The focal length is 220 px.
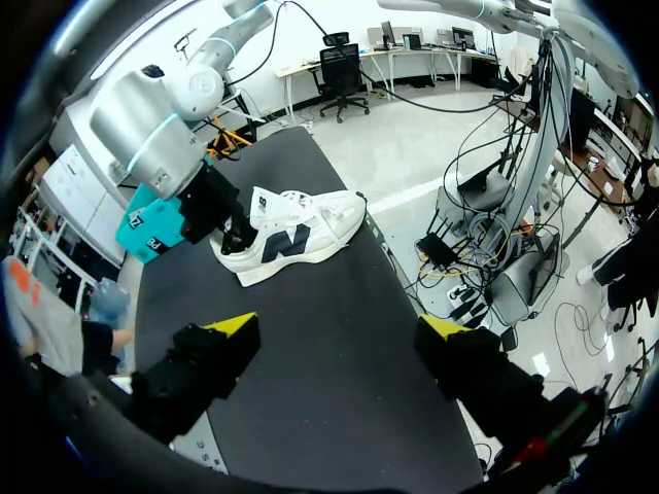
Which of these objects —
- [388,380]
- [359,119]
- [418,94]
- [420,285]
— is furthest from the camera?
[418,94]

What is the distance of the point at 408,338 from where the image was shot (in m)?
0.281

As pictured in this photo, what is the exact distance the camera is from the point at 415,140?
1.857 metres

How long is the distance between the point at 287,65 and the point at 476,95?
3.026m

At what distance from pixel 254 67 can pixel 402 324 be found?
3340mm

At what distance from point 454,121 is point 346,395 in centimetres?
275.0

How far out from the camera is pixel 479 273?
87.5 cm

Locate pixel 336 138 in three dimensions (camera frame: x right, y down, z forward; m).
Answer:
(0.019, -1.102, 2.123)

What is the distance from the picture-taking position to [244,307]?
0.368 meters

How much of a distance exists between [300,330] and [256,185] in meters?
0.430

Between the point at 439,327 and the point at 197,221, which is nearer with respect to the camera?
the point at 439,327

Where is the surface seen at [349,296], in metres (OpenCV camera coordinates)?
(0.024, 0.088, 0.340)

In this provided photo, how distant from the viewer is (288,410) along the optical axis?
25.0 cm

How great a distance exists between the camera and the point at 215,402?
26.5 centimetres

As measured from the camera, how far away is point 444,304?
0.865 meters

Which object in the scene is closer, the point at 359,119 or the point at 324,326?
the point at 324,326

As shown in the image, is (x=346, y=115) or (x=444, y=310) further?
(x=346, y=115)

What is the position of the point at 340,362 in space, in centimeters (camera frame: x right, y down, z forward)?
(0.9, 17.6, 28.3)

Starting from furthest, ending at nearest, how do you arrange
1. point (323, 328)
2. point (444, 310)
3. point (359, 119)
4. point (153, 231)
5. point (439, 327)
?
1. point (359, 119)
2. point (444, 310)
3. point (153, 231)
4. point (323, 328)
5. point (439, 327)

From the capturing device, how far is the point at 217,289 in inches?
15.92

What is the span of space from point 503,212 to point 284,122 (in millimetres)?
2925

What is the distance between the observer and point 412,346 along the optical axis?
0.272 metres

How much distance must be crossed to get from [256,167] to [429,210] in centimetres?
114.0
